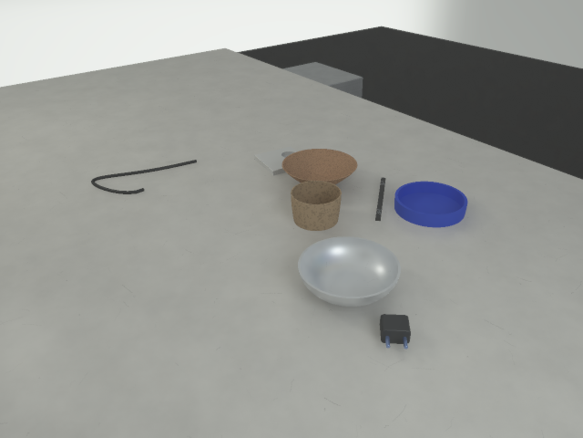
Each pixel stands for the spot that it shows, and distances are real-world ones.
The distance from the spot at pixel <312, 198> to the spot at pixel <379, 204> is 4.3 inches.
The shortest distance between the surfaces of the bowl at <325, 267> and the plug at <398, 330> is 0.8 inches.
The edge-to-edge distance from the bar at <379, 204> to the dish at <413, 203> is 0.7 inches.
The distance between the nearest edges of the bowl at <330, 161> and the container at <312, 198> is 0.6 inches.
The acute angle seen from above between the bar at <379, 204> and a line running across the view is 78 deg.
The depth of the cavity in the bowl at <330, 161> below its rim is 1.4 inches.
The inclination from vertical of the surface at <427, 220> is 1 deg.
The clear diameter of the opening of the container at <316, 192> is 2.9 inches.
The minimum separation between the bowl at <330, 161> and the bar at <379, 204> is 2.1 inches.
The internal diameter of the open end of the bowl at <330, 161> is 5.0 inches.
